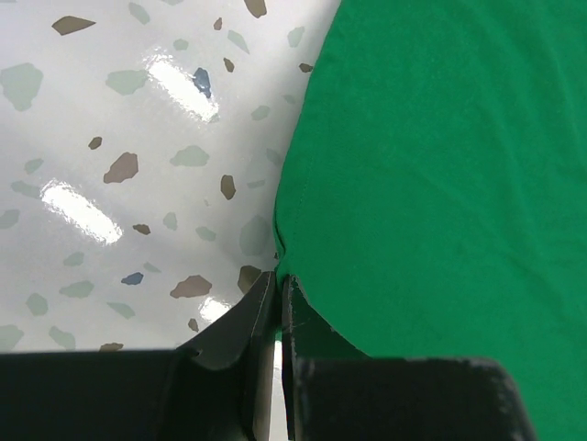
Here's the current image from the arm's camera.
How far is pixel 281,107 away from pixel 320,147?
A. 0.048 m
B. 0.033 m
B
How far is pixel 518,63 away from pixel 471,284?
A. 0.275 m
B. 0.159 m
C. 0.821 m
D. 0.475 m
B
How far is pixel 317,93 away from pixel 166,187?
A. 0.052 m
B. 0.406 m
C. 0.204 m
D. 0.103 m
D
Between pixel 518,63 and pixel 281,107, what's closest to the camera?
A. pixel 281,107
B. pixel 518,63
A
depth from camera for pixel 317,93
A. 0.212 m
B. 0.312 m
A
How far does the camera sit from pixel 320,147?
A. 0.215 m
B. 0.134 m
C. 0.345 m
A
